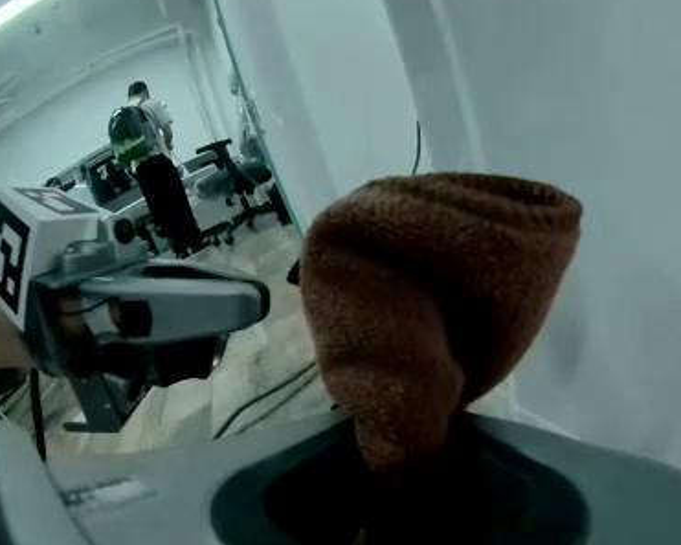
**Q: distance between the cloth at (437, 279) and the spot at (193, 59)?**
500.4 centimeters

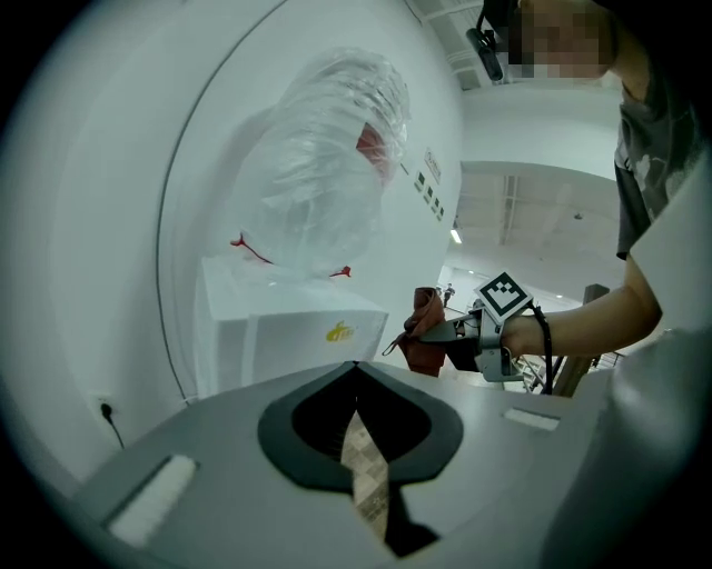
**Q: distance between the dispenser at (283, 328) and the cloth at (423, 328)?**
23.1 centimeters

